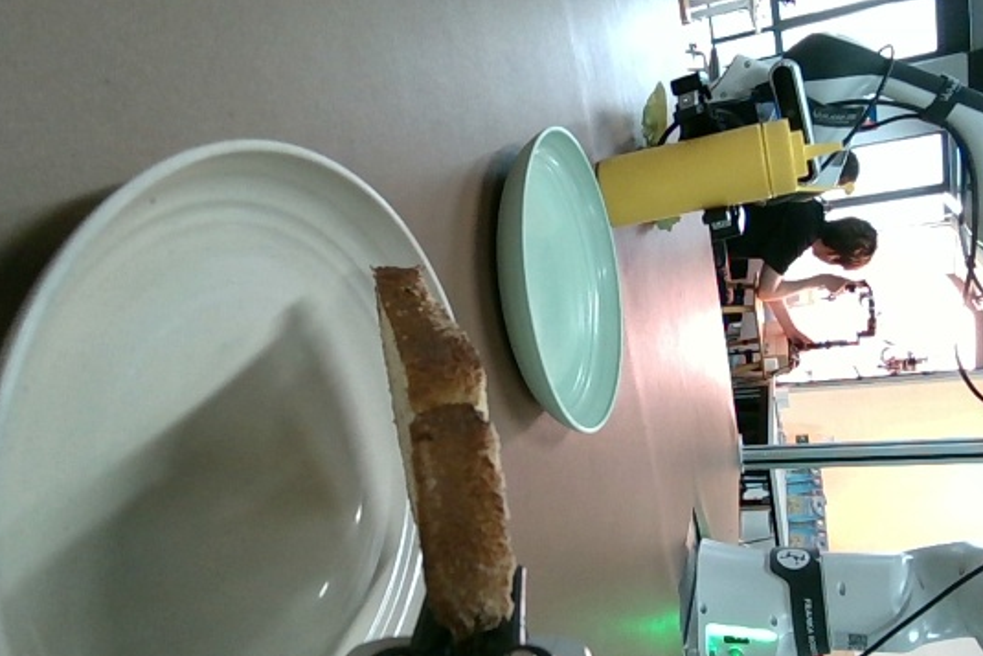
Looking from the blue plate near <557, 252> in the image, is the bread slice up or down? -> Down
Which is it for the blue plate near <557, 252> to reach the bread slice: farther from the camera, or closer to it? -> Closer
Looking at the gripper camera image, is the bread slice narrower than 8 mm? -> Nope
